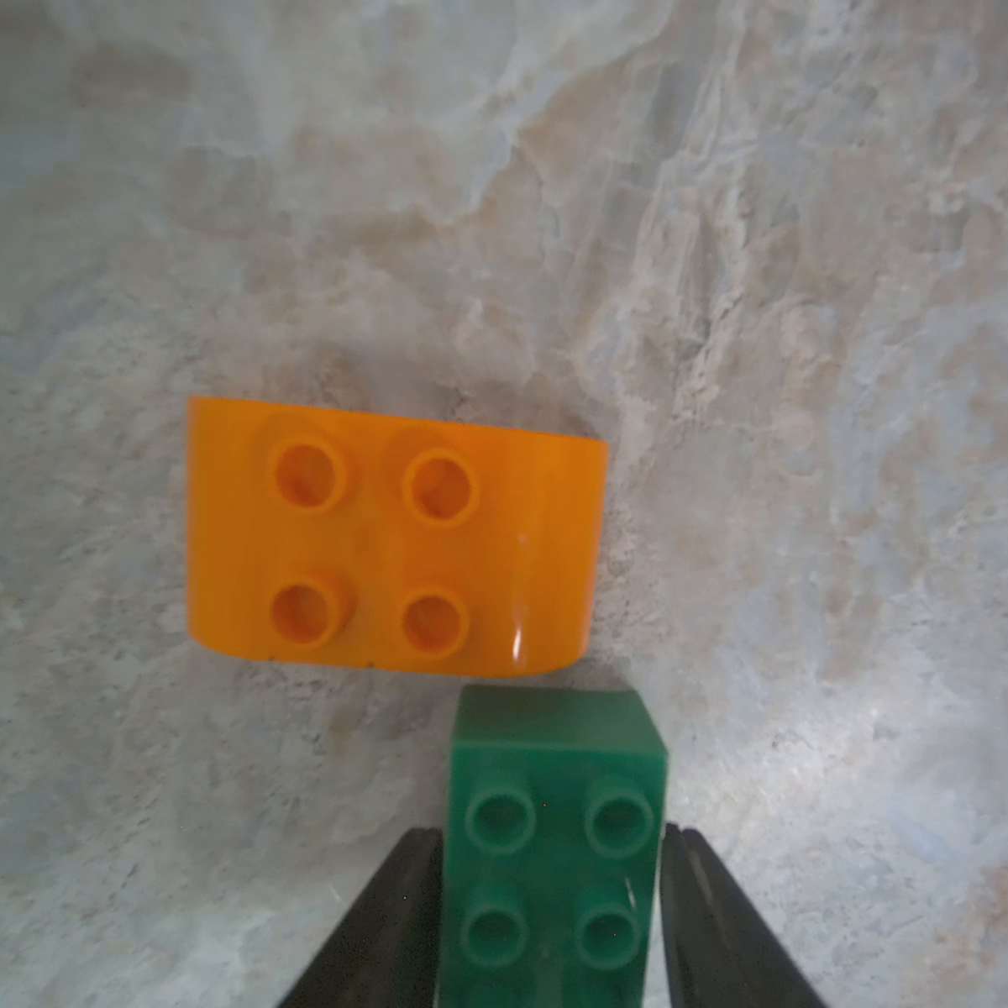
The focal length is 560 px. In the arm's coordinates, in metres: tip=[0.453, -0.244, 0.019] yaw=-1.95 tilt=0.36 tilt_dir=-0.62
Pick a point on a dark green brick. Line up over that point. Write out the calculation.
Dark green brick: pixel (556, 785)
Going straight down, the gripper lands at: (555, 849)
Error right in the image ≈ -0.001 m
Error up in the image ≈ 0.020 m
Image right, in the arm's axes = (cos(yaw), sin(yaw)) = (cos(-1.95), sin(-1.95)) = (-0.370, -0.929)
Image up, in the arm's axes = (-sin(yaw), cos(yaw)) = (0.929, -0.370)
Move = error right × image right + error up × image up = -0.001 × (-0.370, -0.929) + 0.020 × (0.929, -0.370) = (0.019, -0.006) m
Target = tip + move = (0.453, -0.244) + (0.019, -0.006) = (0.472, -0.250) m
Distance to move = √(0.019² + (-0.006)²) = 0.01992 m
Lined up before the move (within 0.02 m)? 0.01992 < 0.02, so yes
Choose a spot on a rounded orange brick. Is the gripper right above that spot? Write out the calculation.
Rounded orange brick: pixel (389, 533)
Going straight down, the gripper lands at: (555, 849)
Error right in the image ≈ -0.022 m
Error up in the image ≈ 0.053 m
Image right, in the arm's axes = (cos(yaw), sin(yaw)) = (cos(-1.95), sin(-1.95)) = (-0.370, -0.929)
Image up, in the arm's axes = (-sin(yaw), cos(yaw)) = (0.929, -0.370)
Move = error right × image right + error up × image up = -0.022 × (-0.370, -0.929) + 0.053 × (0.929, -0.370) = (0.057, 0.001) m
Target = tip + move = (0.453, -0.244) + (0.057, 0.001) = (0.510, -0.243) m
Distance to move = √(0.057² + 0.001²) = 0.057 m
Lined up (within 0.02 m)? 0.057 ≥ 0.02, so no
